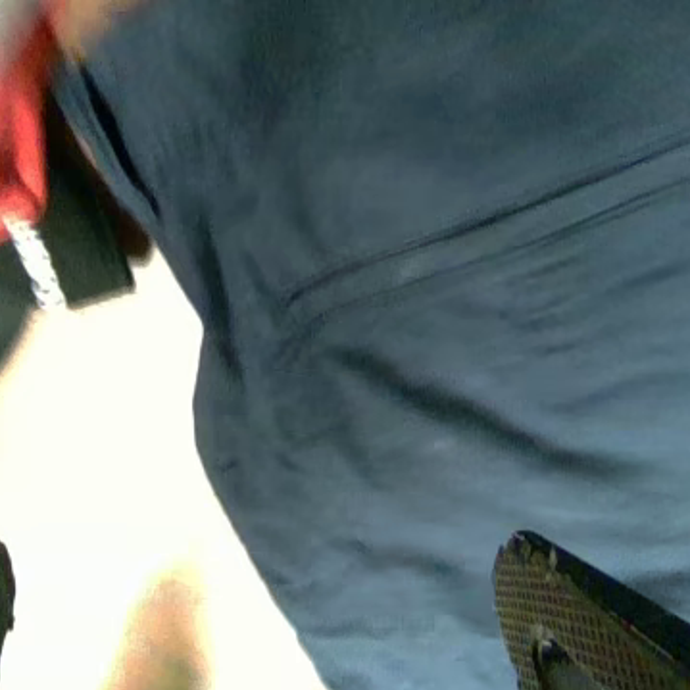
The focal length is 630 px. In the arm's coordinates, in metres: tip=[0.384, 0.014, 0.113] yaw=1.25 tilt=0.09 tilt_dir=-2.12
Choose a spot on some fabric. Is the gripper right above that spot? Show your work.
Fabric: at (500, 208)
Spot straight below the gripper: (285, 291)
Gap right in the picture ≈ 0.065 m
Gap up in the picture ≈ 0.030 m
Picture right, in the arm's axes = (cos(yaw), sin(yaw)) = (cos(1.25), sin(1.25)) = (0.315, 0.949)
Picture up, in the arm's axes = (-sin(yaw), cos(yaw)) = (-0.949, 0.315)
Move = gap right * picture right + gap up * picture up = 0.065 * (0.315, 0.949) + 0.030 * (-0.949, 0.315) = (-0.008, 0.071) m
Goal = tip + move = (0.384, 0.014) + (-0.008, 0.071) = (0.376, 0.085) m
Distance to move = sqrt((-0.008)^2 + 0.071^2) = 0.071 m
Lined up (within 0.02 m)? 0.071 >= 0.02, so no
